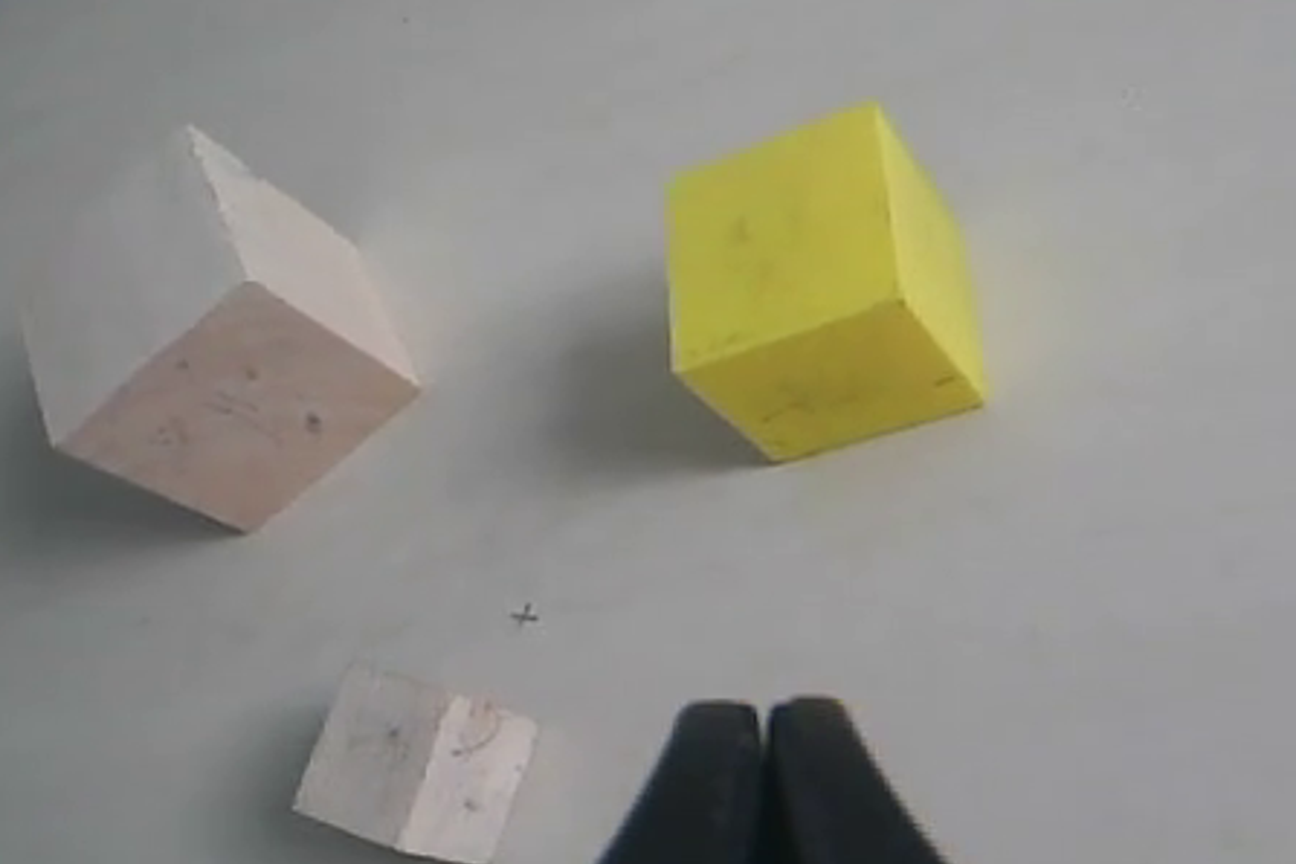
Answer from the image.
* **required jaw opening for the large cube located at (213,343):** 107 mm
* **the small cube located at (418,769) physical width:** 38 mm
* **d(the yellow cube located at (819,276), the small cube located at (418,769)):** 157 mm
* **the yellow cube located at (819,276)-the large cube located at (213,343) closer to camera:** The yellow cube
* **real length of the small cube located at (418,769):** 53 mm
